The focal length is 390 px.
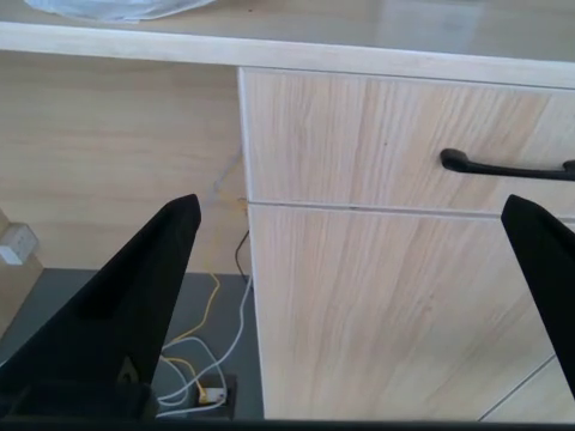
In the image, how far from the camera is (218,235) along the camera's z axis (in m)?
1.090

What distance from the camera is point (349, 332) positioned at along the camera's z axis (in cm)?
53.3

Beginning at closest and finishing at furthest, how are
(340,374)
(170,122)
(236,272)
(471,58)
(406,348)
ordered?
(471,58) → (406,348) → (340,374) → (170,122) → (236,272)

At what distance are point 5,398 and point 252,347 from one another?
105.9cm

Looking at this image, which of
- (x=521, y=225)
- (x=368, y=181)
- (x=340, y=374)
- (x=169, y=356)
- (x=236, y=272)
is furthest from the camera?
(x=236, y=272)

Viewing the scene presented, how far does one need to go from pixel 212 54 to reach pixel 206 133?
24.18 inches

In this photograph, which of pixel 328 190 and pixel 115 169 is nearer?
pixel 328 190

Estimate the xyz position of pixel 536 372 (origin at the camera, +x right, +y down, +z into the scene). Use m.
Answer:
(0.408, 0.260, 0.601)

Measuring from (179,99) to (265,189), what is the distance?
528 millimetres

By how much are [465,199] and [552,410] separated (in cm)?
63.5

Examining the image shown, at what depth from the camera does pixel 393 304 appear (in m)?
0.487

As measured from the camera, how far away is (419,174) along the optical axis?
33.7cm

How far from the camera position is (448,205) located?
14.48 inches

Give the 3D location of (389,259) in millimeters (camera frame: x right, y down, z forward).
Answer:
(114, 50, 429)

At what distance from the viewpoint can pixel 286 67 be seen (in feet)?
0.856

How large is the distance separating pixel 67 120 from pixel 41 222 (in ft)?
1.259

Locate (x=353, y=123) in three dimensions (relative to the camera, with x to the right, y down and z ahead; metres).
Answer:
(0.051, -0.069, 0.298)

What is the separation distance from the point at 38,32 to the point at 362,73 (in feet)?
0.670

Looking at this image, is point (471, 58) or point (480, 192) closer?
point (471, 58)

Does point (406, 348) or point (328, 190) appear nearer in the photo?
point (328, 190)

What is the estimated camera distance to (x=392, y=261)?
17.00 inches

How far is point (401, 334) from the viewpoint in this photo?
0.534 metres

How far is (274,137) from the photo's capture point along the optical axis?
0.312 m
